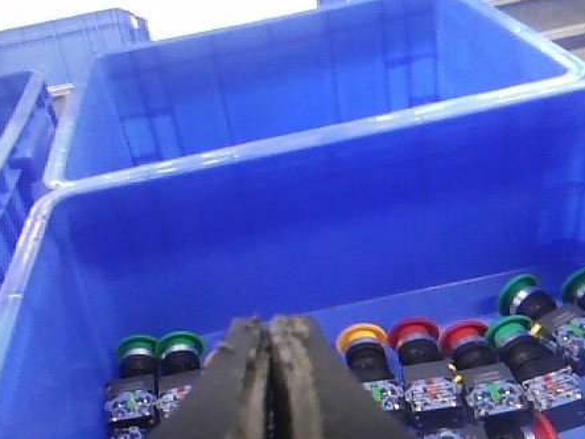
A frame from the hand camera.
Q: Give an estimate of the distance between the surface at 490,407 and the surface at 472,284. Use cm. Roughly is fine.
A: 15 cm
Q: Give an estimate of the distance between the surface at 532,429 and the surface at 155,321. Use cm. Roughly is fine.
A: 29 cm
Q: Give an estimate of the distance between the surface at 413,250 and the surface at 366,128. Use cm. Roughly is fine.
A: 12 cm
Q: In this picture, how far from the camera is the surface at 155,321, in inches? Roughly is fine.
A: 21 in
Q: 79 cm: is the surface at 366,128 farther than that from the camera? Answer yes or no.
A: no
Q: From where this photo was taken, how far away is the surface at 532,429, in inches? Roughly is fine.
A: 16 in
